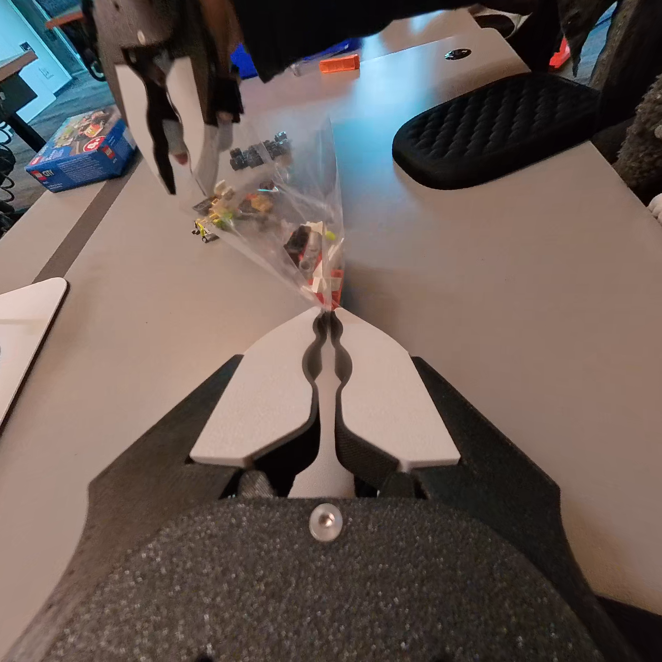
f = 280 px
1. Which is the more faraway one, the spot at pixel [241, 289] or the spot at pixel [594, 310]?
spot at pixel [241, 289]
2. checking depth order, the spot at pixel [469, 344] or the spot at pixel [463, 3] nearer the camera?
spot at pixel [469, 344]
3. Does the spot at pixel [381, 131] or the spot at pixel [227, 489] sit farther from the camera?
spot at pixel [381, 131]
4. Give an estimate of the distance between the spot at pixel [227, 489] and the spot at pixel [594, 310]. Use centimeters.
23.0
5. How far away from the viewer does the spot at pixel [418, 257] sit (centimeters)?
23.2
6. For the log: distance between the spot at pixel [463, 3] and the spot at pixel [418, 257] (centimeters)?
27.7
